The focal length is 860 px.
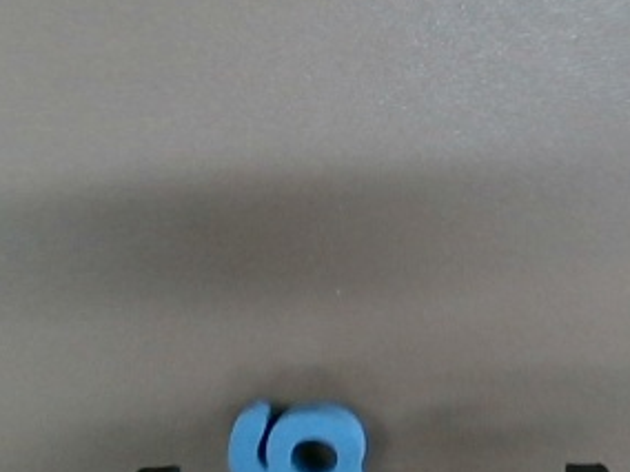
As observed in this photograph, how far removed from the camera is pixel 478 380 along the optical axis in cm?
21.3

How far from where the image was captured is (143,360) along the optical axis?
0.223 metres

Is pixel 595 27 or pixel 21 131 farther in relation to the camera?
pixel 21 131

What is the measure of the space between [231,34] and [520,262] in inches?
3.52

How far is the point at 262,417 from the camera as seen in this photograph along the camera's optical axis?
21.4 centimetres

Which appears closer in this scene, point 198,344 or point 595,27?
point 595,27

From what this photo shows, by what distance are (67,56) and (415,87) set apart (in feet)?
0.278

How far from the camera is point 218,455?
0.224 m

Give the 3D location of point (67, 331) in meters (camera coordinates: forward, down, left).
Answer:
(0.224, 0.023, 0.060)

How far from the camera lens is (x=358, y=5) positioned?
0.204 metres

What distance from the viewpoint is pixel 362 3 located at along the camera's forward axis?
0.204m

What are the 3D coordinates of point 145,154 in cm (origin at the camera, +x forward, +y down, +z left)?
(21.6, -2.0, 4.1)

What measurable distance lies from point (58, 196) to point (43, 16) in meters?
0.044

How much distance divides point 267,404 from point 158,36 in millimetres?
94

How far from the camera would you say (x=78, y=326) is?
0.223m

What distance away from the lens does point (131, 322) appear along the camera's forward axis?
222 millimetres

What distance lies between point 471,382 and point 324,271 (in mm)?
46

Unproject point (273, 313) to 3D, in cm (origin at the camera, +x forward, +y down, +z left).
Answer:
(21.7, 1.9, 1.0)

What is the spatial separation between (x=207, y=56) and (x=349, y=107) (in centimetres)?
3.6

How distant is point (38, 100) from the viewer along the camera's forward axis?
21.7 centimetres
